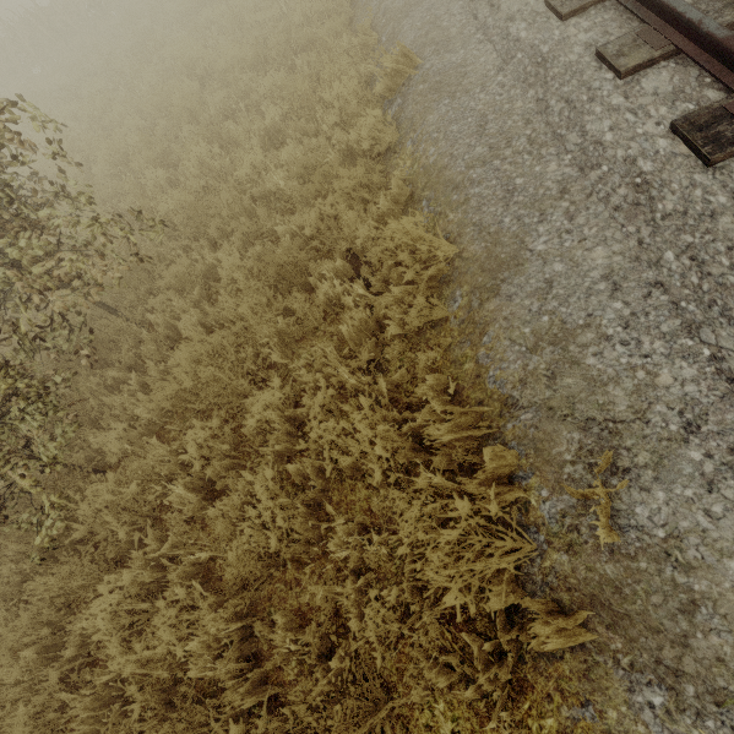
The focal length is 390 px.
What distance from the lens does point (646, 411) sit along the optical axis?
2160mm

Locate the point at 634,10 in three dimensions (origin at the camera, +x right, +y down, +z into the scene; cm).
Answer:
(231, -308, 335)

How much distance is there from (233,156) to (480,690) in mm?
6755

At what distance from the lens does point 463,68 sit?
435 cm

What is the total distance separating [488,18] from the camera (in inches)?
178

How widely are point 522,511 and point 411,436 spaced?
3.19ft

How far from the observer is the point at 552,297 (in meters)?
2.70

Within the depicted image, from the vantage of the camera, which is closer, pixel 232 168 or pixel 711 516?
pixel 711 516

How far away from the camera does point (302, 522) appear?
293 centimetres

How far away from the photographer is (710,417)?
203cm

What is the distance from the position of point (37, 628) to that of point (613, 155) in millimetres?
6201

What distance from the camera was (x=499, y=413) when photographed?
2.68m

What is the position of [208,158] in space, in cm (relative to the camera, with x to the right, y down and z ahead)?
(-236, -312, 595)

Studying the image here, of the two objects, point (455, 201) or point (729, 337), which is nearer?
point (729, 337)

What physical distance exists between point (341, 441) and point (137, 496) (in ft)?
6.69

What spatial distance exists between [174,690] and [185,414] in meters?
2.42

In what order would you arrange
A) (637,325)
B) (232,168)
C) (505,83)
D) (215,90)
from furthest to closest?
(215,90) → (232,168) → (505,83) → (637,325)

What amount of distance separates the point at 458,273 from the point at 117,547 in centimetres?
386

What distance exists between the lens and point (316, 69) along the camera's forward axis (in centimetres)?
620

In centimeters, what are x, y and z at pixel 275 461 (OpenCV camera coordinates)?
(-80, 83, 344)

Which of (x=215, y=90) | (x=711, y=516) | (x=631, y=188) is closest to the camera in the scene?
(x=711, y=516)

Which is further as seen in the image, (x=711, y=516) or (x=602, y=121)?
(x=602, y=121)

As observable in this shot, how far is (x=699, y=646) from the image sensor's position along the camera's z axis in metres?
1.69
